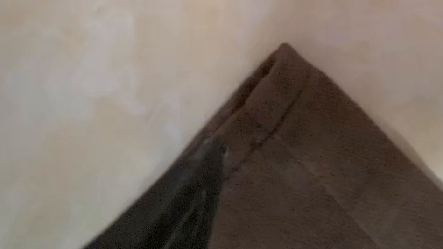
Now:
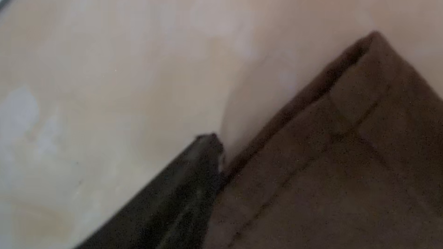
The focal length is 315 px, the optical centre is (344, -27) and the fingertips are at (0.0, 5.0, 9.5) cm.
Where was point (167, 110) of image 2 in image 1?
[56, 176]
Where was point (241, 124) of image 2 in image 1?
[130, 181]
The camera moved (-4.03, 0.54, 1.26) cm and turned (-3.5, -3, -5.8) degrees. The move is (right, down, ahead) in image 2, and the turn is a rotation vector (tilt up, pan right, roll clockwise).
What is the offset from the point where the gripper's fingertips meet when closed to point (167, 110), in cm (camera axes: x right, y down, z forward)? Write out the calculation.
In image 1: (56, 176)
Lens distortion: small
Without the rotation = (56, 176) rotated by (3.5, 3, 5.8) degrees = (77, 115)
Shift in x = 77 - 167 = -90 px
Pixels from centre = 77 - 344 = -267 px
Depth = (focal length × move right - pixels from centre × move ahead) / shift = (315 × (-4.03) - (-267) × 1.26) / (-90) = (-1269.45 - (-336.42)) / (-90) = -933.03 / (-90) = 10.4 cm
Right of the camera ≈ -5.8 cm
Down from the camera ≈ 4.2 cm
Offset = (right, down, depth) - fingertips = (-5.8, 4.2, 10.4) - (0.0, 5.0, 9.5) = (-5.8, -0.8, 0.9) cm
Between the fingers? no
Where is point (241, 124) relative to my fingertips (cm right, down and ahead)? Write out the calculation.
In image 1: (130, 181)
Lens distortion: small
Without the rotation = (130, 181) rotated by (3.5, 3, 5.8) degrees = (143, 128)
Shift in x = 143 - 241 = -98 px
Pixels from centre = 143 - 344 = -201 px
Depth = (focal length × move right - pixels from centre × move ahead) / shift = (315 × (-4.03) - (-201) × 1.26) / (-98) = (-1269.45 - (-253.26)) / (-98) = -1016.19 / (-98) = 10.4 cm
Right of the camera ≈ -3.4 cm
Down from the camera ≈ 4.7 cm
Offset = (right, down, depth) - fingertips = (-3.4, 4.7, 10.4) - (0.0, 5.0, 9.5) = (-3.4, -0.3, 0.9) cm
Between the fingers? maybe
